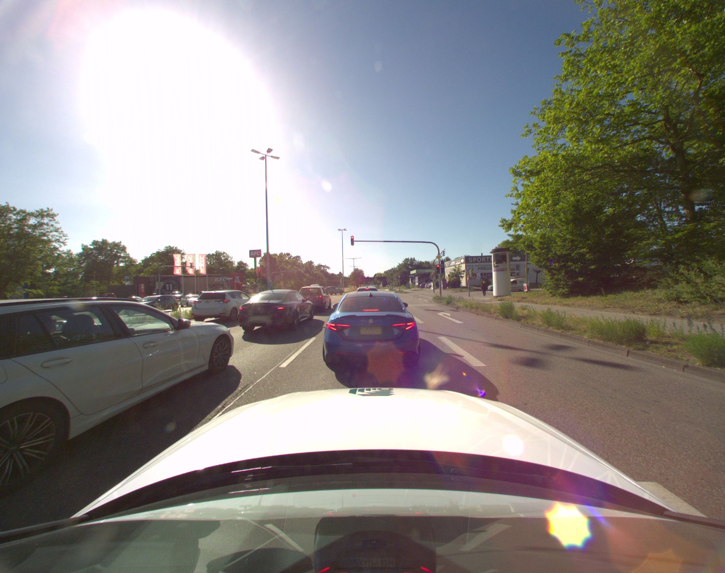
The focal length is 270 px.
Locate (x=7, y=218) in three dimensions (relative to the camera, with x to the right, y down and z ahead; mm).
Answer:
(-25584, -4618, 19286)

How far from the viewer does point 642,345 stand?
232 inches

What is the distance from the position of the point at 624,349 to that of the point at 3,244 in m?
35.9

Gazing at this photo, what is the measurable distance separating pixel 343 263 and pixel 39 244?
45204 mm

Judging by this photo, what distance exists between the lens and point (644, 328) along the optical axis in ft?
22.2

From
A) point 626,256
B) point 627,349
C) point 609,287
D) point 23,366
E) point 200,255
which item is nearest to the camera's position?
point 23,366

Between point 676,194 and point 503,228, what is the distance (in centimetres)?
1327

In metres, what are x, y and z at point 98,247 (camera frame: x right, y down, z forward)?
(-74.13, -10.05, 74.62)

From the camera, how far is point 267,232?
26.1m

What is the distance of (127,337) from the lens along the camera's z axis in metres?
3.25

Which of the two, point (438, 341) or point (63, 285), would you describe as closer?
point (438, 341)

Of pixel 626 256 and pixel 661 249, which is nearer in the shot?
pixel 661 249

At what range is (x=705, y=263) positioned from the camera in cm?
886

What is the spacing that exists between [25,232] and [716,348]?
3464 cm

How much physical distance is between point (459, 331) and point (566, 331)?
293cm

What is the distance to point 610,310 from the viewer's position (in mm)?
11035

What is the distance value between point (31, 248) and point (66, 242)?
3.33 metres

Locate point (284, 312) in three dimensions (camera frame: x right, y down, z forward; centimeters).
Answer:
(-273, 89, 894)

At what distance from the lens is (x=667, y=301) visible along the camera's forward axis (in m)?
9.94

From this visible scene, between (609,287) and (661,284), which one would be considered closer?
(661,284)

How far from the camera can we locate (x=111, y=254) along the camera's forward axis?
76972 mm

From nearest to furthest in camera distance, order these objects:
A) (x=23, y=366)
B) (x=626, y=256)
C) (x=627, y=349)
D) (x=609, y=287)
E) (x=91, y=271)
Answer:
1. (x=23, y=366)
2. (x=627, y=349)
3. (x=626, y=256)
4. (x=609, y=287)
5. (x=91, y=271)

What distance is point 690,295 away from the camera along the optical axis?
8949mm
